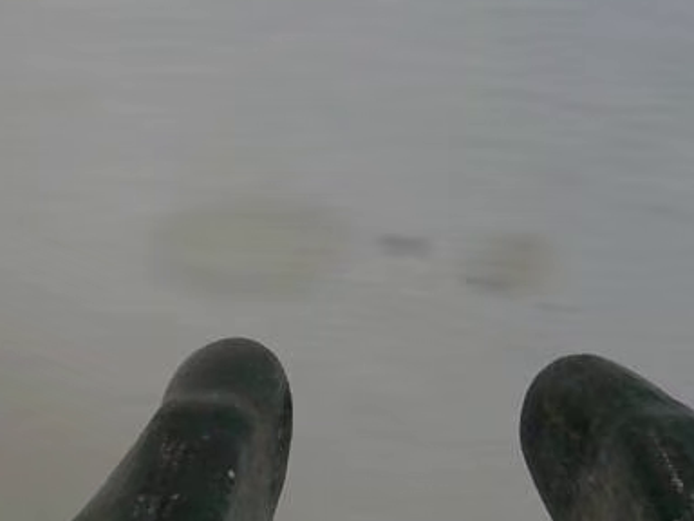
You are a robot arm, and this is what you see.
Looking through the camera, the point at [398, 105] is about 25.9 centimetres away.
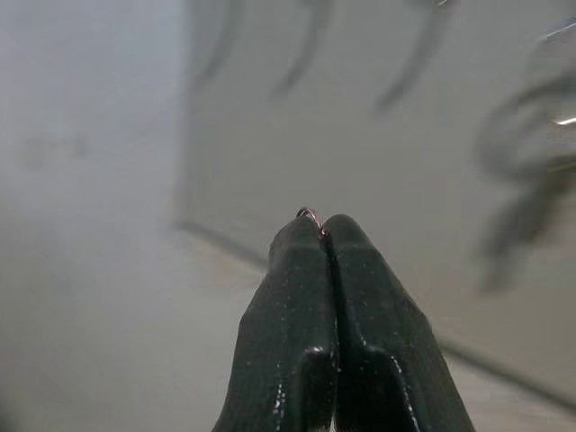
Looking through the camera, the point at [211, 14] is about 23.7 centimetres away.
